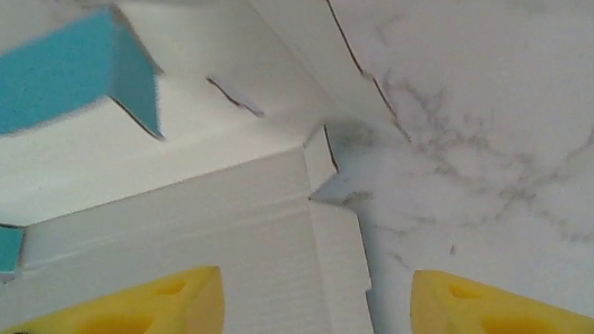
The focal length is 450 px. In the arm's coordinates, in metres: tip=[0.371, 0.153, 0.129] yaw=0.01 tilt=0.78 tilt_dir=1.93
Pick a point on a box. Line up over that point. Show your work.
Box: at (241, 36)
Spot straight below the gripper: (402, 271)
Error right in the picture ≈ -0.028 m
Error up in the picture ≈ 0.070 m
Picture right, in the arm's axes = (cos(yaw), sin(yaw)) = (cos(0.01), sin(0.01)) = (1.000, 0.010)
Picture up, in the arm's axes = (-sin(yaw), cos(yaw)) = (-0.010, 1.000)
Move = error right * picture right + error up * picture up = -0.028 * (1.000, 0.010) + 0.070 * (-0.010, 1.000) = (-0.029, 0.070) m
Target = tip + move = (0.371, 0.153) + (-0.029, 0.070) = (0.342, 0.223) m
Distance to move = sqrt((-0.029)^2 + 0.070^2) = 0.076 m
Lined up already (within 0.02 m)? 0.076 >= 0.02, so no
